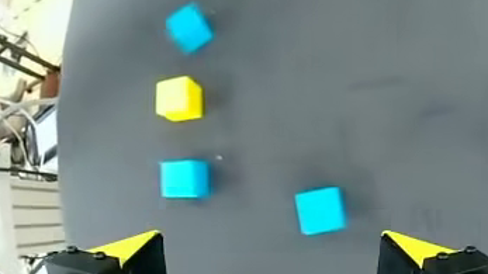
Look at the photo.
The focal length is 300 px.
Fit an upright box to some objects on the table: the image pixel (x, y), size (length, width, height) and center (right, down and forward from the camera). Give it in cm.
blue cube: [179, 179]; [3.4, 3.0, 3.0]; [-4.9, 3.6, 25.1] cm
yellow cube: [177, 99]; [3.3, 3.2, 3.0]; [-5.7, -3.2, 26.6] cm
blue cube: [187, 27]; [3.6, 3.4, 3.0]; [-5.3, -10.4, 27.8] cm

